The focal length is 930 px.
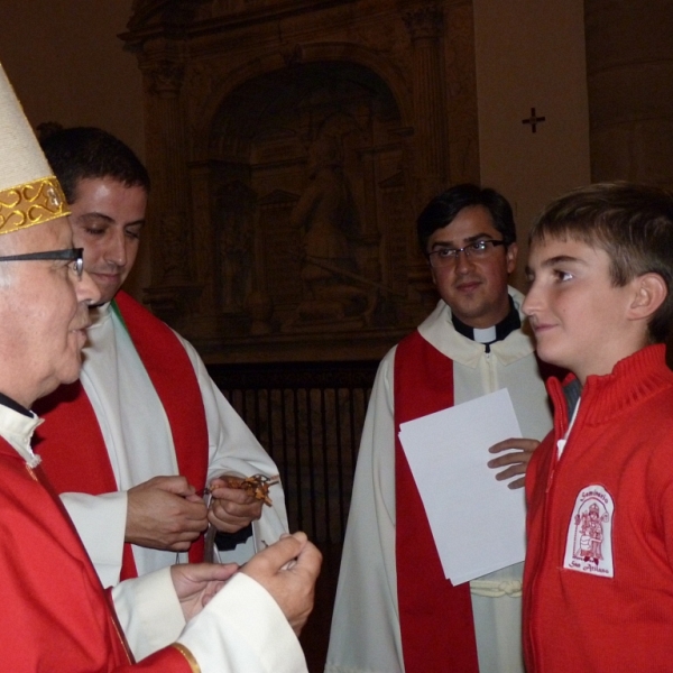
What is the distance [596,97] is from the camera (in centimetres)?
680

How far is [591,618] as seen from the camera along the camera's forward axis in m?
1.81

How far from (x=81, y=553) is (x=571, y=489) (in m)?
1.01

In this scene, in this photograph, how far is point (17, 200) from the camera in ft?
4.72

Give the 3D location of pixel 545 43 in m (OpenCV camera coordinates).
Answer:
(1.69, -2.36, 7.49)

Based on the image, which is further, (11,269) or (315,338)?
(315,338)

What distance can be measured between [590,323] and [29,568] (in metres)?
1.26

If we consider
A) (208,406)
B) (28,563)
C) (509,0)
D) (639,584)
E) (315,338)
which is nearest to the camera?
(28,563)

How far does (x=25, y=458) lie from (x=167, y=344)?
1.47m

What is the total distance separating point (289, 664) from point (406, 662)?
6.20 feet

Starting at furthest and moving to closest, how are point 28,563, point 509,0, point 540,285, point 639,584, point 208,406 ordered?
point 509,0 → point 208,406 → point 540,285 → point 639,584 → point 28,563

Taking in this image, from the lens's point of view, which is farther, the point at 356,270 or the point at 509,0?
the point at 356,270

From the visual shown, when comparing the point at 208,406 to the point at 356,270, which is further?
the point at 356,270

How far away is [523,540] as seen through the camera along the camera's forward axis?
2.96 meters

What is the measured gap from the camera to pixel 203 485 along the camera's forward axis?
2.79 m

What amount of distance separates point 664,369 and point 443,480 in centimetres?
118

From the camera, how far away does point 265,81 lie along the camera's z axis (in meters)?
9.52

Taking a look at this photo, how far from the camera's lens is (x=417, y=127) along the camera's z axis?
830 cm

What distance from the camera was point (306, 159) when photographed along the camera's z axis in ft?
32.4

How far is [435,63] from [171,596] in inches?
278

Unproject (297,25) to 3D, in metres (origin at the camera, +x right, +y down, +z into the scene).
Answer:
(-0.38, -3.03, 9.05)

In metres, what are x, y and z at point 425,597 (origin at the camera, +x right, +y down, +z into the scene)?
(0.31, 0.90, 3.20)

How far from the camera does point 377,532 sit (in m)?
3.28
